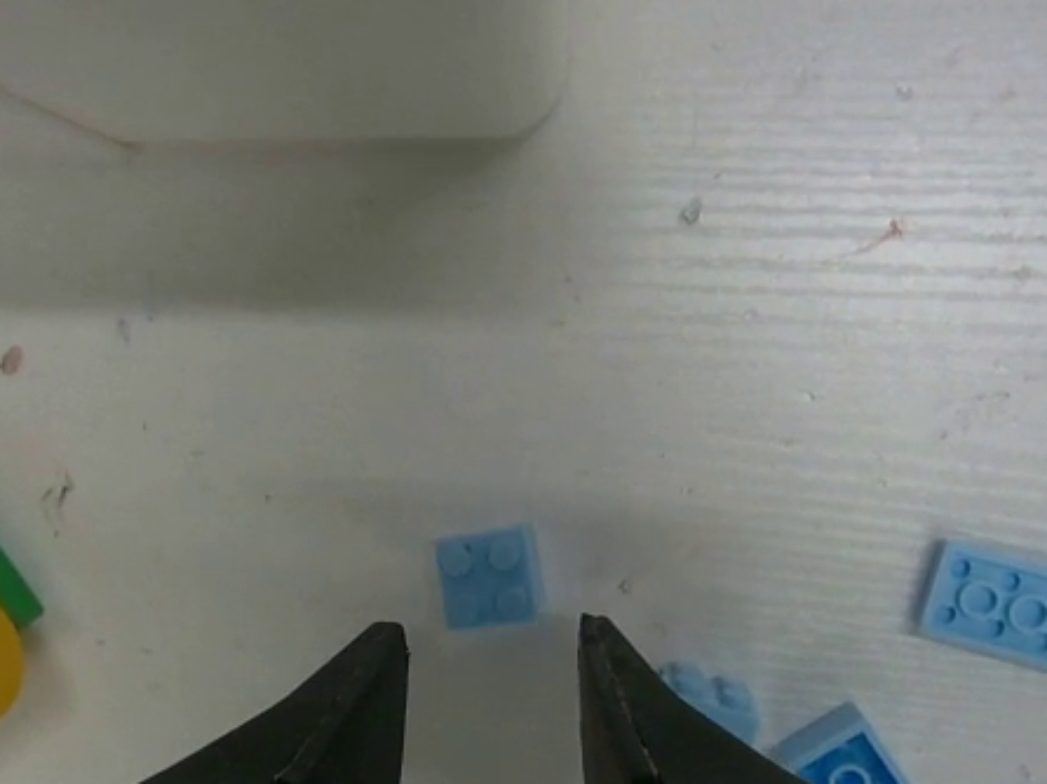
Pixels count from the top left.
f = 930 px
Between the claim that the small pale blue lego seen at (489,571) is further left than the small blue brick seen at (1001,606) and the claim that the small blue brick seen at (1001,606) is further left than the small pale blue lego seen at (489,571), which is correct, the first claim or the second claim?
the first claim
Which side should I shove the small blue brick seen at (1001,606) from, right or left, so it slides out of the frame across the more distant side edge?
right
